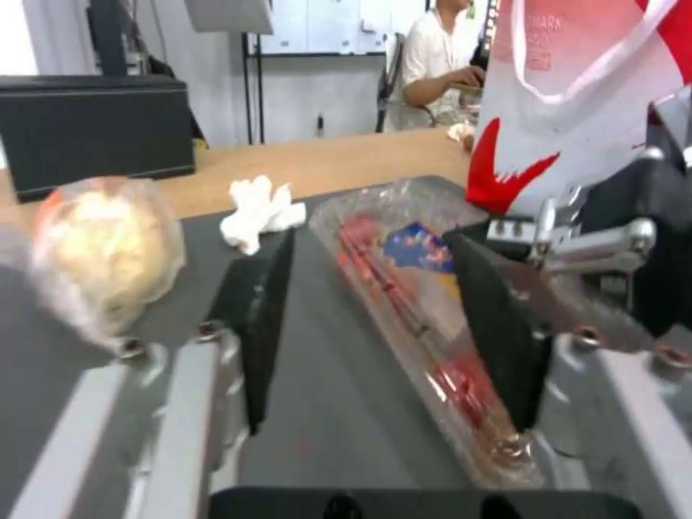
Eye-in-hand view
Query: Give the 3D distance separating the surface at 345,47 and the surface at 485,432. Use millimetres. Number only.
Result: 3040
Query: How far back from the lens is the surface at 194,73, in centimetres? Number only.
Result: 255.4
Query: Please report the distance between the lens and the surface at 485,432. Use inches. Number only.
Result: 6.5
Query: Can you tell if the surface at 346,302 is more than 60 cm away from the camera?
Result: No
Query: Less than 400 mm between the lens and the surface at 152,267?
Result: Yes
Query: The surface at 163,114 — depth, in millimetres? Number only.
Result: 451
